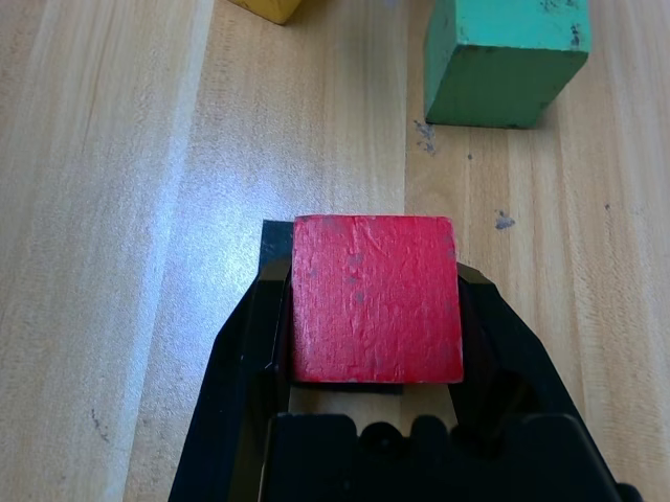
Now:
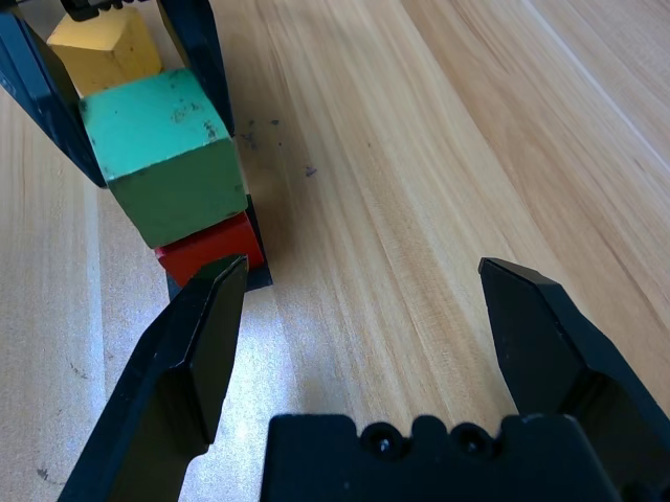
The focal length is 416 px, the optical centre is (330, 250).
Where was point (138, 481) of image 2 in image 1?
on the gripper
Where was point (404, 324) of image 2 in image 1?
out of view
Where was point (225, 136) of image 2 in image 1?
moved
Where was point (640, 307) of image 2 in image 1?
out of view
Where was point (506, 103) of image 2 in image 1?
out of view
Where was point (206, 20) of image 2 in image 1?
out of view
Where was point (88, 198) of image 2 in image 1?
[178, 153]
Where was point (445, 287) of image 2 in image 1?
out of view
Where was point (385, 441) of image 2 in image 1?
on the gripper
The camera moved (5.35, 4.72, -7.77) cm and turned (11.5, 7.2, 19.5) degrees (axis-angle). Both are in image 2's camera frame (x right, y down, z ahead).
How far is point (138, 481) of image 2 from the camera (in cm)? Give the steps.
Same point in image 1: it moves with the camera, so can't triangulate
Depth by eye ≈ 6.7 cm
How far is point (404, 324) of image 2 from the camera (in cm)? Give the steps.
Same point in image 1: out of view, so can't triangulate
Depth by eye ≈ 19.1 cm
